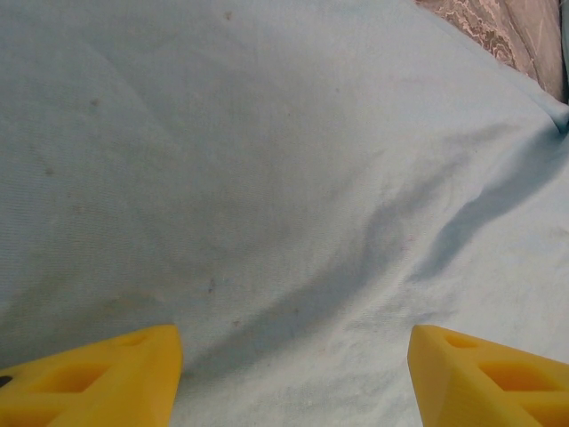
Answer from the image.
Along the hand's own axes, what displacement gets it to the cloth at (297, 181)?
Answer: 0.001 metres right, 0.030 metres up, 0.044 metres forward.
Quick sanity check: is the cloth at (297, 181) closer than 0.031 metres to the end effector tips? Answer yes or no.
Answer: No.
